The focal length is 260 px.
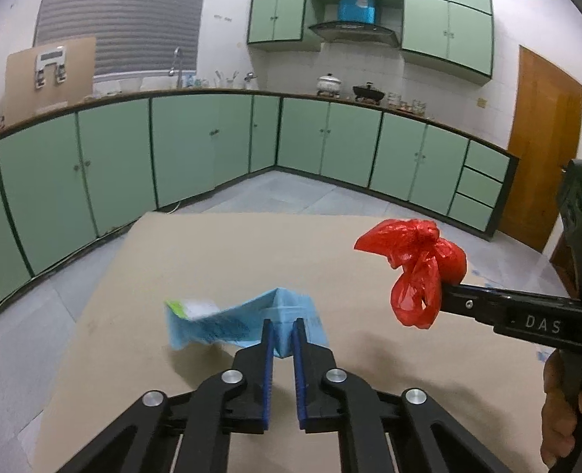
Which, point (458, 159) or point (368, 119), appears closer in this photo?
point (458, 159)

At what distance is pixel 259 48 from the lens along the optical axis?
2267 mm

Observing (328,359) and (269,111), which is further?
(269,111)

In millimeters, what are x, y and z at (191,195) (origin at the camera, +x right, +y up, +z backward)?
(-670, 288, -1648)

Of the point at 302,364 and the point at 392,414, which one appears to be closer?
the point at 392,414

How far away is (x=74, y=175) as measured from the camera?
87.0cm

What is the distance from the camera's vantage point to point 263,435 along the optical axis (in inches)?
5.48

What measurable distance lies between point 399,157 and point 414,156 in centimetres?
12.4

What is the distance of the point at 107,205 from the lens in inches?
43.43

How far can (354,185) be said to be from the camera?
2.194 meters

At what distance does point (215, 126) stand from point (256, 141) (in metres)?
0.522

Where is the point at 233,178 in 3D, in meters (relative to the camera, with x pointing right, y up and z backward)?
(-0.455, 0.464, -1.975)

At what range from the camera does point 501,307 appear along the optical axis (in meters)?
0.093

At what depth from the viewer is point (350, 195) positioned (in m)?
2.086

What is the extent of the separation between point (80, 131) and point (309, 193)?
164.2 cm

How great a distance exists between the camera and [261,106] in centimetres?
196.3

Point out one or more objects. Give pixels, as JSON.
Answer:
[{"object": "crumpled blue packet", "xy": [240, 325]}]

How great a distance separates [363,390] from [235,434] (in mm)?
129
